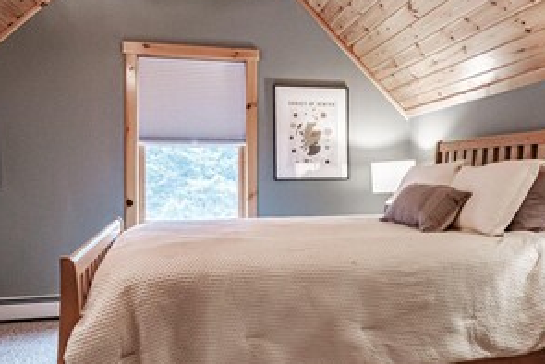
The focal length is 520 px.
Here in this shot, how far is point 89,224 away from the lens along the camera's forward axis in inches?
169

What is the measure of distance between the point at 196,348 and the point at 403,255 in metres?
0.85

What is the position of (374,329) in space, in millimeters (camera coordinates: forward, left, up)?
(1968, -391, -555)

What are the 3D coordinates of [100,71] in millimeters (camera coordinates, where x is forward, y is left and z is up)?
(4307, 1332, 886)

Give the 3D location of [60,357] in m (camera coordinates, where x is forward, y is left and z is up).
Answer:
(1.81, 0.67, -0.56)

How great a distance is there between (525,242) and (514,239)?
0.21ft

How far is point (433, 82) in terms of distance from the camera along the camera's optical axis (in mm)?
3941

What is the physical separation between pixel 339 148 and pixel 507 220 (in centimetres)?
228

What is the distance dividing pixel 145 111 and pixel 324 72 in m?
1.54

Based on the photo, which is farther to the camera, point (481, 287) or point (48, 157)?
point (48, 157)

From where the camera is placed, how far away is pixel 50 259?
423 cm

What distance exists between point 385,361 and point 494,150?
1.88 metres

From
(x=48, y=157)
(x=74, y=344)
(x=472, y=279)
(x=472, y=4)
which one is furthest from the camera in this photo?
(x=48, y=157)

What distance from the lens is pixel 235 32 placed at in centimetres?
445

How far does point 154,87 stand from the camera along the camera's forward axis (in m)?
4.40

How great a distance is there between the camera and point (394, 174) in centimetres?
418

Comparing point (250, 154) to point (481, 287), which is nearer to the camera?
point (481, 287)

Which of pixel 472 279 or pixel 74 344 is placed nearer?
pixel 74 344

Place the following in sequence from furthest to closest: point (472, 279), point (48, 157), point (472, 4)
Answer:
point (48, 157), point (472, 4), point (472, 279)

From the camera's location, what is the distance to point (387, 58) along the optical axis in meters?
4.16

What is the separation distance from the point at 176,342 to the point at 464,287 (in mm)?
1105

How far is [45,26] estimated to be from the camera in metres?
4.21
